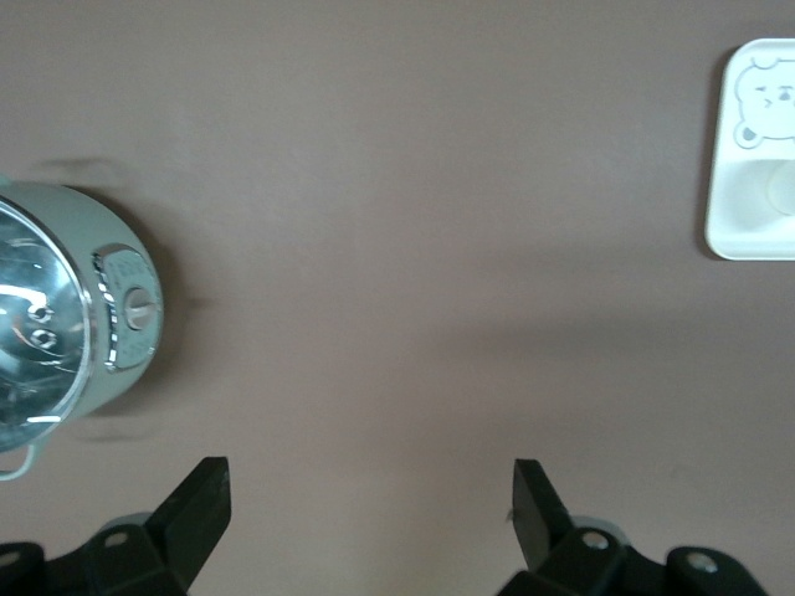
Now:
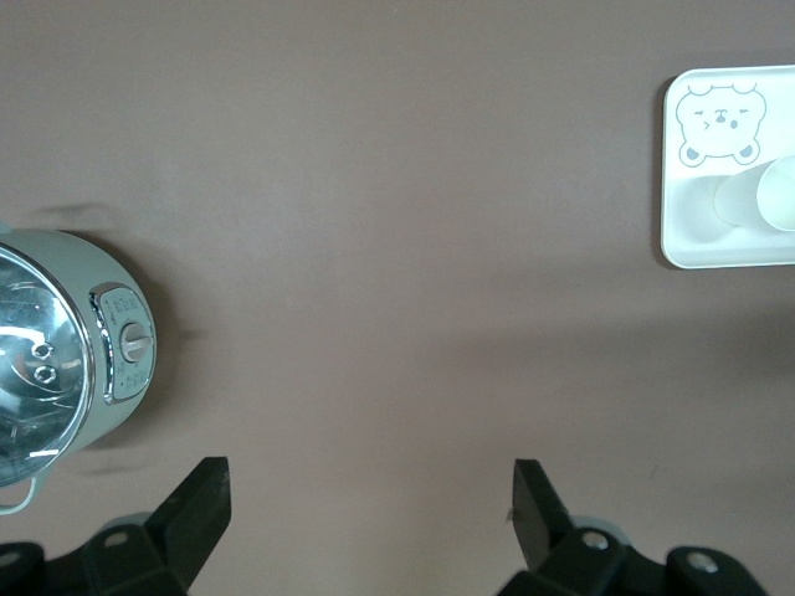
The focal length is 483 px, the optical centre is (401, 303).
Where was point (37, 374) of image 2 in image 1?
[36, 338]
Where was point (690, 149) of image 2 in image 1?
[746, 129]
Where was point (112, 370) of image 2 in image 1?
[115, 337]
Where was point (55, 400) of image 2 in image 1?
[57, 364]
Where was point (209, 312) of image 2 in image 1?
[219, 280]
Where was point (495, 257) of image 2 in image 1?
[525, 237]
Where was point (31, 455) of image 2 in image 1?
[29, 420]
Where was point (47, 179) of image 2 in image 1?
[51, 129]
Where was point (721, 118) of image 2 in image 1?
[785, 96]
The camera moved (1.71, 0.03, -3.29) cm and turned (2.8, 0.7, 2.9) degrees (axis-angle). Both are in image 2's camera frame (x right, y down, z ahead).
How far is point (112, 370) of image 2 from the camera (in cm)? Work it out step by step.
Match in image 1: (115, 337)
Lens distortion: small
With the camera's turn undone = (115, 337) rotated by (-2.8, -0.7, -2.9) degrees = (108, 376)
Disparity in y = 376 - 370 = 6 px, too small to triangulate
Estimated depth ≈ 46.0 cm
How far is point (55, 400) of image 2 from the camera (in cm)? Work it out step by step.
Match in image 1: (57, 364)
Lens distortion: small
With the camera's turn undone = (57, 364) rotated by (-2.8, -0.7, -2.9) degrees = (49, 407)
Disparity in y = 407 - 400 = 7 px, too small to triangulate
Estimated depth ≈ 51.3 cm
